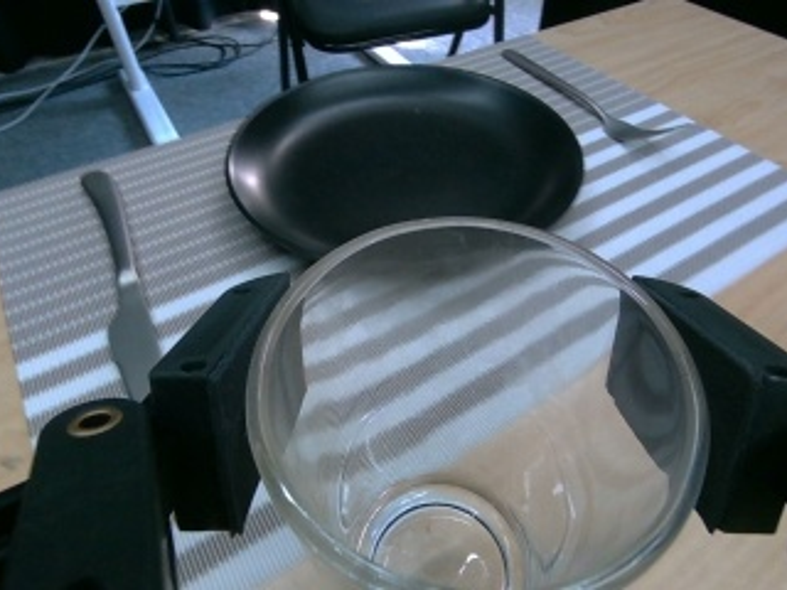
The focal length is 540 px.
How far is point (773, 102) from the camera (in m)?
0.413
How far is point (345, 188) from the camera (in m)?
0.327
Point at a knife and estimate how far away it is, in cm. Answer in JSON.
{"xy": [131, 328], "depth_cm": 26.1}
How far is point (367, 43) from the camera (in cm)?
95.3
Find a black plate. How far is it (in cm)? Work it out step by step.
Location: (384, 146)
Edge pixels: (227, 177), (571, 132)
Size in pixels = sqrt((571 - 227)^2 + (177 - 132)^2) = 347 px
Physical size: about 21.0 cm
Distance = focal length * physical size / size in pixels = 540 * 21.0 / 347 = 32.7 cm
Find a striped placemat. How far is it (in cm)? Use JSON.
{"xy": [689, 210], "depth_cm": 32.4}
